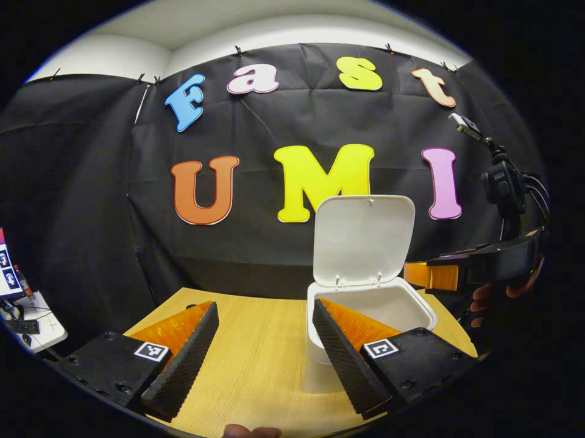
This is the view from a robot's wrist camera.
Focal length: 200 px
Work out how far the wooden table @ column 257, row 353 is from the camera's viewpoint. 15.8in
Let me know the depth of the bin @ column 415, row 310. 10.0in
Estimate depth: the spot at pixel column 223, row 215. 26.1in
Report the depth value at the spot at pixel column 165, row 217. 27.0in
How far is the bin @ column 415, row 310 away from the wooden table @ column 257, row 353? 16.1in
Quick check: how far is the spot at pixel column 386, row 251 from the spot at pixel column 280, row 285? 17.9in
